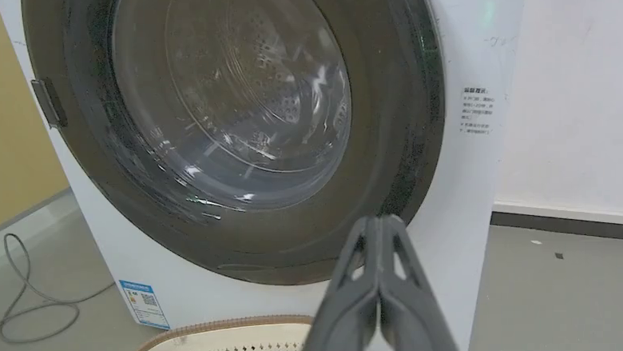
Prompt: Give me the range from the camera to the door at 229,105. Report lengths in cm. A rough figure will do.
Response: 54 cm

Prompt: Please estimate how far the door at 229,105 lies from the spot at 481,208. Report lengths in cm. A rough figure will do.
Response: 34 cm

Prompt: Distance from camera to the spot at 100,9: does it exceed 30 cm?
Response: Yes

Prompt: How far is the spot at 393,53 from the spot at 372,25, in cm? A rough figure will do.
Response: 3 cm

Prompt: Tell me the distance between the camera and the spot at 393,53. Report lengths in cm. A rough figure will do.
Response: 35 cm

